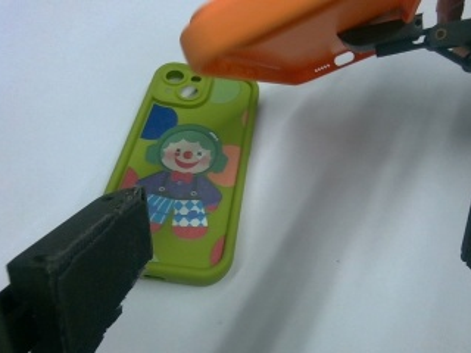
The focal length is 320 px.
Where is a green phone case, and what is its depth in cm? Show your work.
Location: (186, 150)
Endpoints: (118, 163), (243, 183)
Apparent size = sqrt((243 - 118)^2 + (183 - 163)^2) = 127 px
Real size ≈ 7.3 cm
Distance from the camera = focal length * real size / apparent size = 320 * 7.3 / 127 = 18.4 cm
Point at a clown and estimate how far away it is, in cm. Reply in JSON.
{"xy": [183, 194], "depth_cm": 18.1}
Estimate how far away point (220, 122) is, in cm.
21.3
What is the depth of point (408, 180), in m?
0.224
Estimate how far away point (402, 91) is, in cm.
27.1
